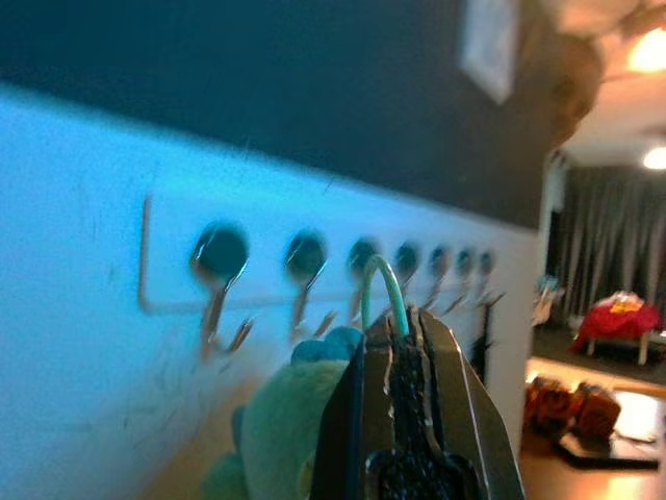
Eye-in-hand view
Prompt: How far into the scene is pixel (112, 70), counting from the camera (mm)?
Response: 107 millimetres

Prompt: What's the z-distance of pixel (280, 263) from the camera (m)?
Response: 0.157 metres

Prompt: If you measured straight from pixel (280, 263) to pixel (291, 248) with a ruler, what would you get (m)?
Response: 0.007 metres

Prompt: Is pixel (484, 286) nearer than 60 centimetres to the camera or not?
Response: yes

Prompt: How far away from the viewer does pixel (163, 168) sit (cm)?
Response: 11.9 centimetres

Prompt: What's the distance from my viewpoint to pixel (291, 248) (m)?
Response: 0.160 metres

